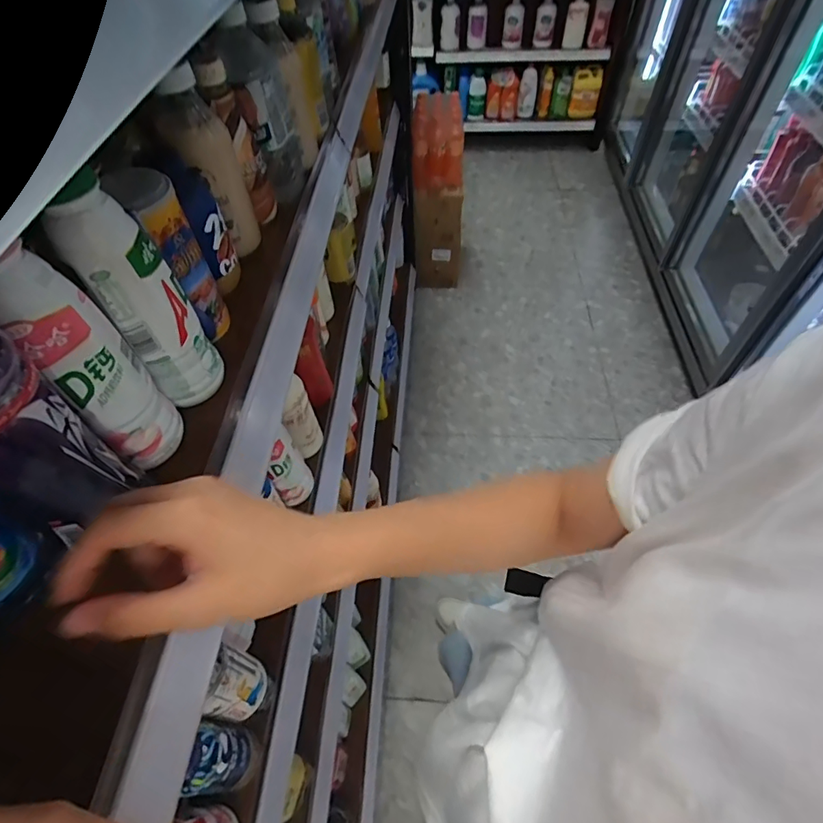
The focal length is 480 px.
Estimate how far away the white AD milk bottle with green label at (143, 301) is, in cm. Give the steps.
Endpoints: (59, 192), (215, 394)
Real size: about 19.1 cm
Size in pixels = sqrt((215 - 59)^2 + (394 - 192)^2) = 255 px
Distance from the camera = focal length * real size / size in pixels = 480 * 19.1 / 255 = 36.0 cm
